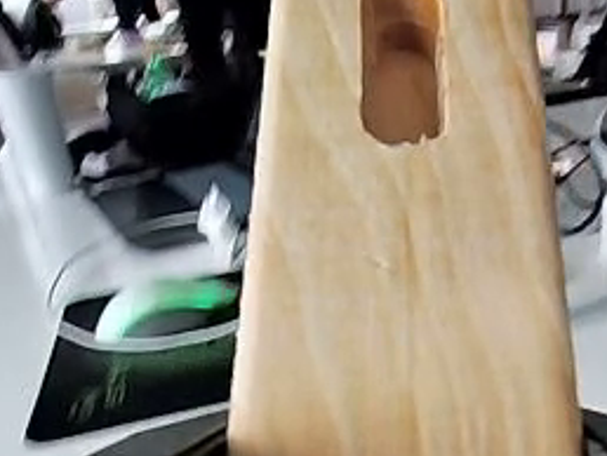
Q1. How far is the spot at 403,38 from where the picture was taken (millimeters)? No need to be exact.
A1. Around 112 mm.

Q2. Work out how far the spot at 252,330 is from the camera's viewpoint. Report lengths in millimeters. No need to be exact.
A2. Around 86 mm.

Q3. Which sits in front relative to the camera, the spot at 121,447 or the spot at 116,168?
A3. The spot at 121,447.

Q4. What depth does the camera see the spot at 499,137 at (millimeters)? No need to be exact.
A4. Around 96 mm.

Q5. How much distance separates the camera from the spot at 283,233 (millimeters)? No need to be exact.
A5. Around 92 mm.

